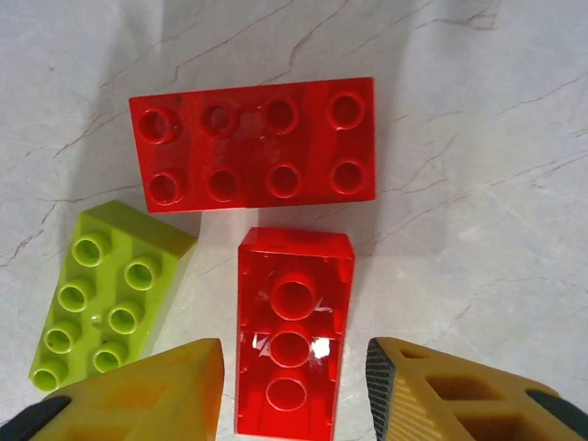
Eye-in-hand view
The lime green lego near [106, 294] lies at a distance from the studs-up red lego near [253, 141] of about six centimetres.
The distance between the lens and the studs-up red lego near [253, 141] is nine centimetres.
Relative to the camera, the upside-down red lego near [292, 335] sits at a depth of eleven centimetres.
